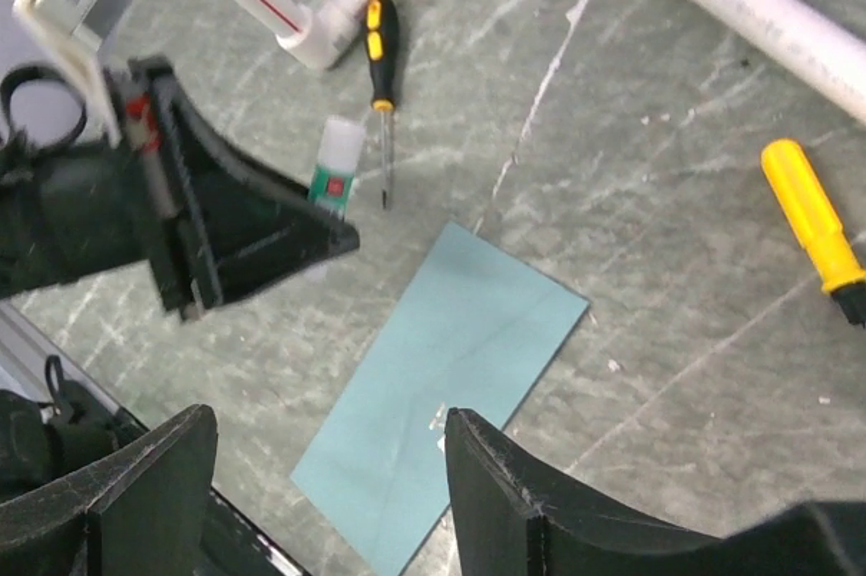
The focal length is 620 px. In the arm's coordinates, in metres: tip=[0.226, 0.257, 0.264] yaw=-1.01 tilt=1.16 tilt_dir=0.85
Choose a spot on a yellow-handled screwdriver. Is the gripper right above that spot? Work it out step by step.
Yellow-handled screwdriver: pixel (802, 197)
Where the gripper would land: (594, 447)
Offset right in the image ≈ 0.111 m
Offset up in the image ≈ 0.118 m
Image right, in the arm's axes = (cos(yaw), sin(yaw)) = (cos(-1.01), sin(-1.01)) = (0.532, -0.847)
Image up, in the arm's axes = (-sin(yaw), cos(yaw)) = (0.847, 0.532)
Move = offset right * image right + offset up * image up = 0.111 * (0.532, -0.847) + 0.118 * (0.847, 0.532) = (0.159, -0.031) m
New position = tip + move = (0.226, 0.257) + (0.159, -0.031) = (0.385, 0.226) m
Length of the move = sqrt(0.159^2 + (-0.031)^2) = 0.162 m
Lined up (within 0.02 m)? 0.162 >= 0.02, so no
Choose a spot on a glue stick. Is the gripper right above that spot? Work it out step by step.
Glue stick: pixel (341, 144)
Where the gripper would land: (594, 447)
Offset right in the image ≈ -0.068 m
Offset up in the image ≈ 0.138 m
Image right, in the arm's axes = (cos(yaw), sin(yaw)) = (cos(-1.01), sin(-1.01)) = (0.532, -0.847)
Image up, in the arm's axes = (-sin(yaw), cos(yaw)) = (0.847, 0.532)
Move = offset right * image right + offset up * image up = -0.068 * (0.532, -0.847) + 0.138 * (0.847, 0.532) = (0.081, 0.131) m
New position = tip + move = (0.226, 0.257) + (0.081, 0.131) = (0.307, 0.388) m
Length of the move = sqrt(0.081^2 + 0.131^2) = 0.154 m
Lined up (within 0.02 m)? 0.154 >= 0.02, so no
